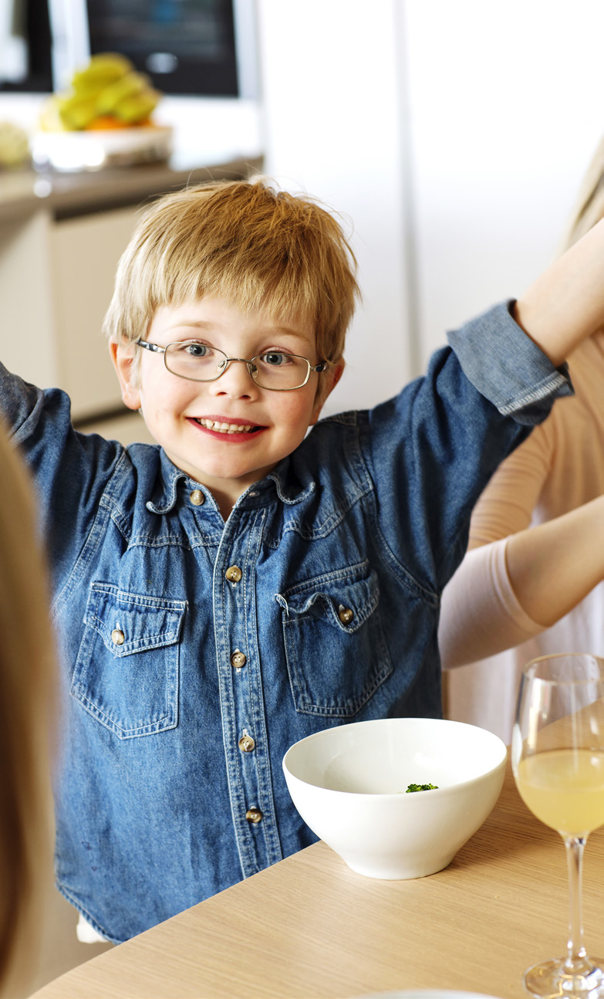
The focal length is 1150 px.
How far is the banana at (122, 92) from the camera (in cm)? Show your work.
Opposite edges: (96, 107), (145, 75)
True size ~ 16.0 cm
Size in the image = sqrt((145 - 96)**2 + (107 - 75)**2) = 59 px
Depth = focal length * true size / size in the image = 1150 * 16.0 / 59 = 311.9 cm
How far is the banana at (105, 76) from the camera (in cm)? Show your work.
Opposite edges: (72, 88), (124, 57)
True size ~ 16.9 cm
Size in the image = sqrt((124 - 72)**2 + (88 - 57)**2) = 61 px
Depth = focal length * true size / size in the image = 1150 * 16.9 / 61 = 318.6 cm
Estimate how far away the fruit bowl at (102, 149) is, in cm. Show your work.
Opposite edges: (31, 152), (171, 146)
True size ~ 38.8 cm
Size in the image = sqrt((171 - 31)**2 + (152 - 146)**2) = 140 px
Depth = focal length * true size / size in the image = 1150 * 38.8 / 140 = 318.7 cm
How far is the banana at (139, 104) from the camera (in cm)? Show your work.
Opposite edges: (112, 112), (159, 98)
True size ~ 13.6 cm
Size in the image = sqrt((159 - 112)**2 + (112 - 98)**2) = 49 px
Depth = focal length * true size / size in the image = 1150 * 13.6 / 49 = 319.2 cm
